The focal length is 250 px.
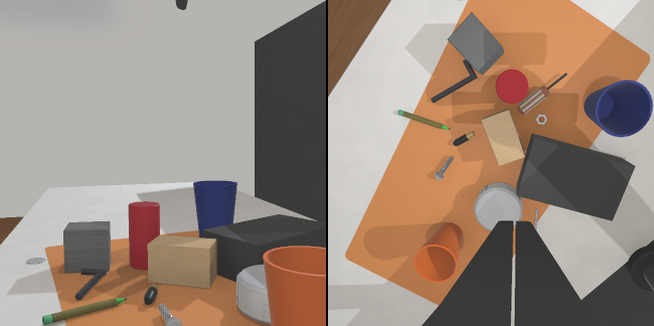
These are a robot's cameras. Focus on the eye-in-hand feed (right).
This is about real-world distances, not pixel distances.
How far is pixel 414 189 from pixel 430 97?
0.170 m

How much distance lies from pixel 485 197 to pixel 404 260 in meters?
0.232

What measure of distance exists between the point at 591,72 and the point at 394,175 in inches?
15.22

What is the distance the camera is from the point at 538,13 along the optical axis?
0.386 meters

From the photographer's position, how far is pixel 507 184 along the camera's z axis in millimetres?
456

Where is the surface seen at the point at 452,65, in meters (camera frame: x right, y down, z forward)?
(-0.062, -0.160, 0.419)

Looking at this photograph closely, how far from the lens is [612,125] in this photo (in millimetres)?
368

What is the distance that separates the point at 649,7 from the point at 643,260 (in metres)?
0.428

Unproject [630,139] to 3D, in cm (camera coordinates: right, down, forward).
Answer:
(23.7, -4.1, 41.9)

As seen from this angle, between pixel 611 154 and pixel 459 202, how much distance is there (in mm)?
288

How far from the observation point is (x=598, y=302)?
68.3cm

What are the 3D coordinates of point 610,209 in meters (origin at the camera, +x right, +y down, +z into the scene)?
(0.194, 0.075, 0.399)

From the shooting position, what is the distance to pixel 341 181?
496 millimetres

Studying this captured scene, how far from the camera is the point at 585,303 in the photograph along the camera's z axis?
28.28 inches

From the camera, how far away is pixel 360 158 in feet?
1.576

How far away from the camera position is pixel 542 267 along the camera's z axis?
0.075 m

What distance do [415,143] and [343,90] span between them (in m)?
0.146

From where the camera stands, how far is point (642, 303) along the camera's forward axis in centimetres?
57.4
